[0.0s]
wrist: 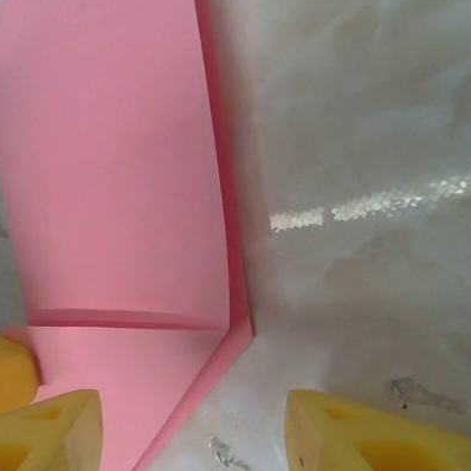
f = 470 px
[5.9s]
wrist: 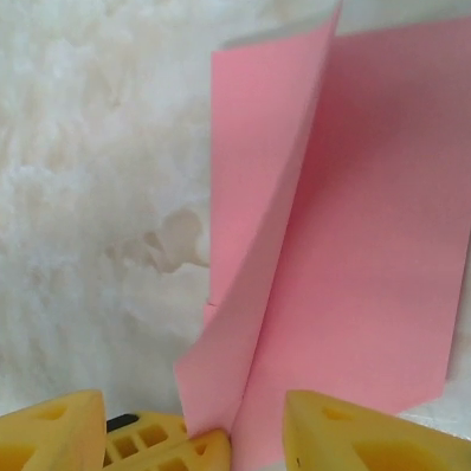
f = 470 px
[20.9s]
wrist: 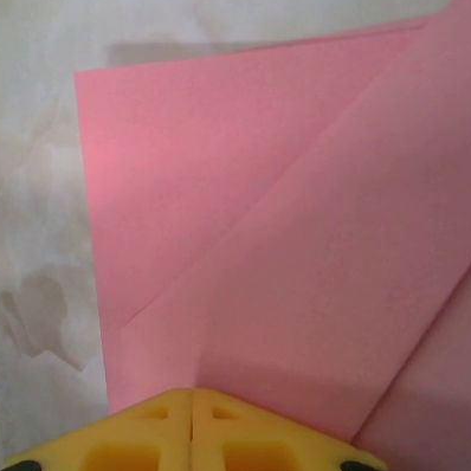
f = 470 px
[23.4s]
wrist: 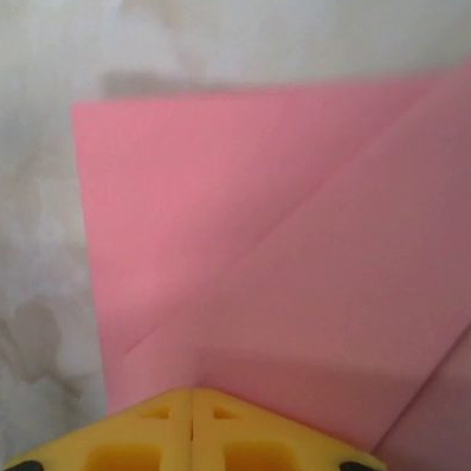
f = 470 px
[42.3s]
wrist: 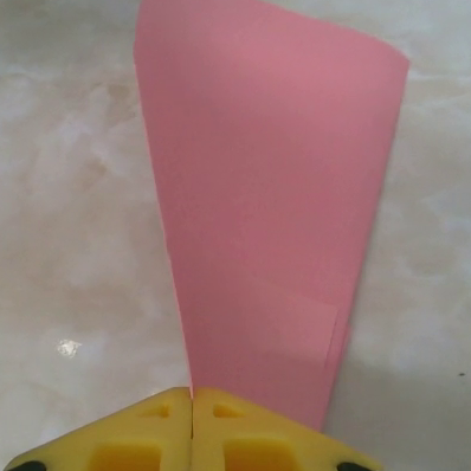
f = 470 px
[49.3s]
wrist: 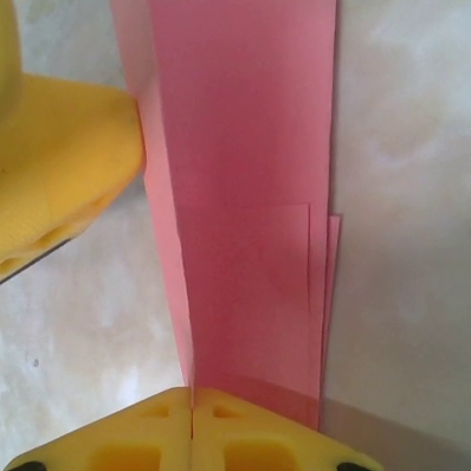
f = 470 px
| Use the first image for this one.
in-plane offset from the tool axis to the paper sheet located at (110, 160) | 0.023m left and 0.035m up |
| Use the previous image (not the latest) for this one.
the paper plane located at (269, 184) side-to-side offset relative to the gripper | 0.025m right |
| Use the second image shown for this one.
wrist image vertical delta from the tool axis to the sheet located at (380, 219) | 0.015m up |
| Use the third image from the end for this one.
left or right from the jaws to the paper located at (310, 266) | right |
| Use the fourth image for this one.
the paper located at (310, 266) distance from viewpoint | 0.073m |
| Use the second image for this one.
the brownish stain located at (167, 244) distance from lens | 0.214m |
